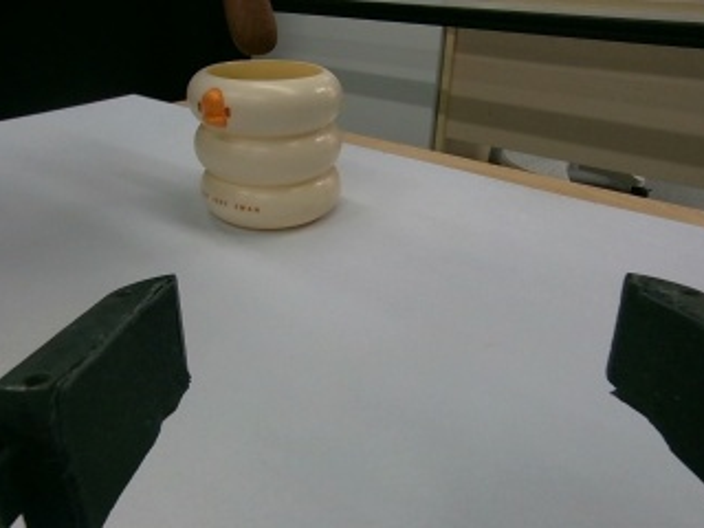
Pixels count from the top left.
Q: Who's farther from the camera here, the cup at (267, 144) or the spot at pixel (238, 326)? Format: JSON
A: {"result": "cup at (267, 144)"}
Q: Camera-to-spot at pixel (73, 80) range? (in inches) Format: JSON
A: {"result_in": 33.7}
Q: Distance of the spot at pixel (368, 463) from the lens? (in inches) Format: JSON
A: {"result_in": 7.1}
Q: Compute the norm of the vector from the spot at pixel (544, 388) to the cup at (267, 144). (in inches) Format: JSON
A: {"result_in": 8.3}
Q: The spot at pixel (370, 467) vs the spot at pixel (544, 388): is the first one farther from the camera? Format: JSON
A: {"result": false}
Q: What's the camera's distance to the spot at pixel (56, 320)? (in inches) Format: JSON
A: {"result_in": 9.7}
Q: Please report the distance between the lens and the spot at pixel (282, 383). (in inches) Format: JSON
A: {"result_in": 8.4}
